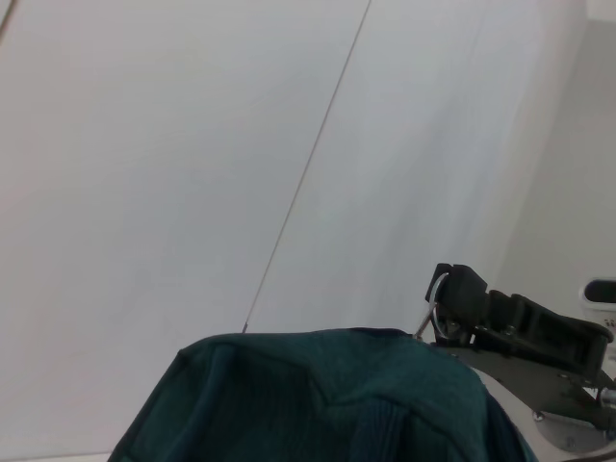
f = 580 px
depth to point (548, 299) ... 57.6 in.
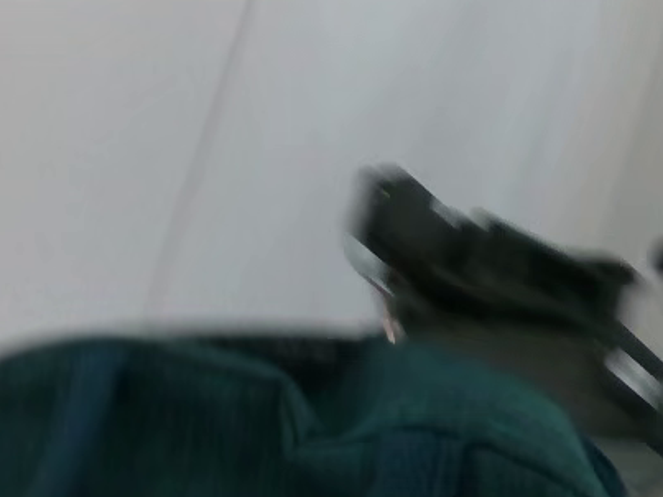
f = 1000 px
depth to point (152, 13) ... 23.3 in.
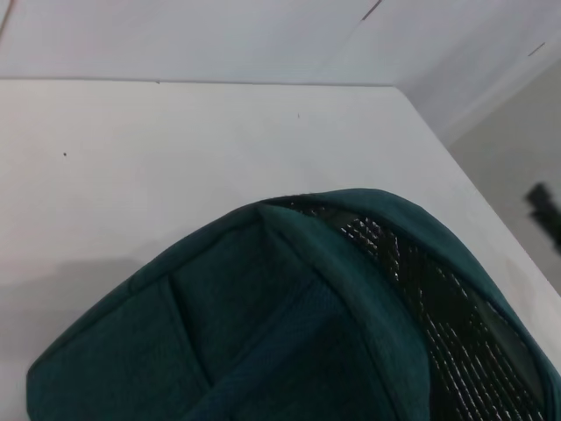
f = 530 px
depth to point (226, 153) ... 19.6 in.
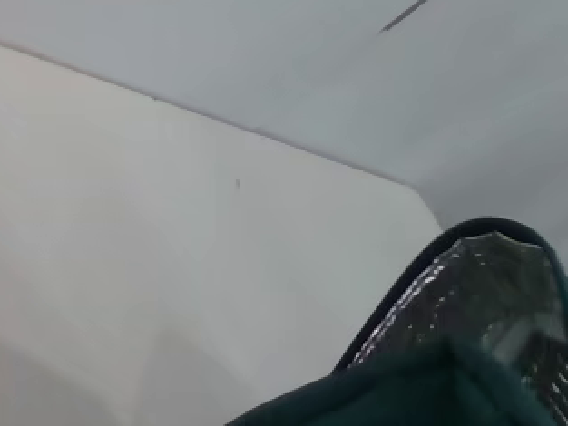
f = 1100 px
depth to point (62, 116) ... 20.5 in.
